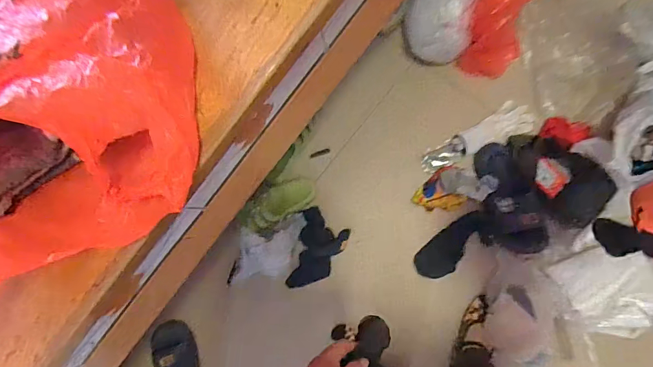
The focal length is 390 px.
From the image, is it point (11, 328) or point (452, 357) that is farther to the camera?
point (452, 357)

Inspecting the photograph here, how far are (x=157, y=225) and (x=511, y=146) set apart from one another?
911mm

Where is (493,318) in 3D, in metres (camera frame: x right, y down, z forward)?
(0.404, 0.328, 0.945)

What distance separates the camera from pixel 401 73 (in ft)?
3.58

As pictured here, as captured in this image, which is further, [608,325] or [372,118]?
[372,118]

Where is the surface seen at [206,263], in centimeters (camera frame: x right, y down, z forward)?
(-32.3, 21.5, 105.2)

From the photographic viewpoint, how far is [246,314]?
105.7 centimetres

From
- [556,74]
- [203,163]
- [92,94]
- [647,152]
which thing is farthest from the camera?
[556,74]

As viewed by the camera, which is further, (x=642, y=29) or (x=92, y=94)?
(x=642, y=29)

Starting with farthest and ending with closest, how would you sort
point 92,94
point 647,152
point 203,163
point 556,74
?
point 556,74
point 647,152
point 203,163
point 92,94

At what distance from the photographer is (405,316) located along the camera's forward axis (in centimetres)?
103.4

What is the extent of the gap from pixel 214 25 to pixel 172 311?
2.908 feet

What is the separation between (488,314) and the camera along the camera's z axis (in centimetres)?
95.2

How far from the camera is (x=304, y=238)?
1.05 metres

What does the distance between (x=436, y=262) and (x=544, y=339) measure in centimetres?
29.2

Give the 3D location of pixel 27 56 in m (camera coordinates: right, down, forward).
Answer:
(-0.218, -0.093, 0.285)

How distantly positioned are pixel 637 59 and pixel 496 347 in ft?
2.55

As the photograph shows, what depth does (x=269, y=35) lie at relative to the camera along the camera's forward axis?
37.6 cm

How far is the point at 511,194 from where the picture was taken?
996mm

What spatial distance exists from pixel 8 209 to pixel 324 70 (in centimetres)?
83.0

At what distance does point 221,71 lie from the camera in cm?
37.4

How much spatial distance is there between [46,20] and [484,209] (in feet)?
3.15

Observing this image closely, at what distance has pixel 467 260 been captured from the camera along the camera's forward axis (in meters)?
1.02
